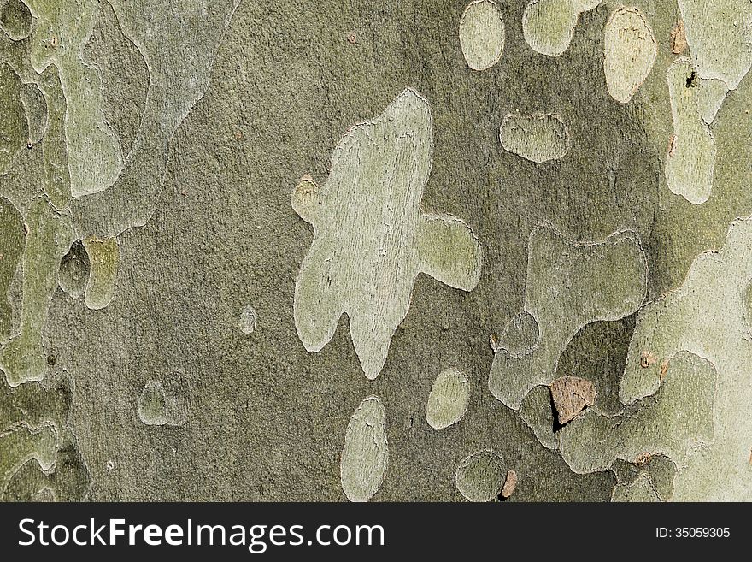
The brown bark fragment near (572,396) and pixel (140,50): distance?
roughly 24.6 centimeters

Say whether pixel (310,316) is located less than 60 centimeters from the camera that shot this.
yep

Depth estimate for the brown bark fragment near (572,396), please.
About 49.9 centimeters from the camera.

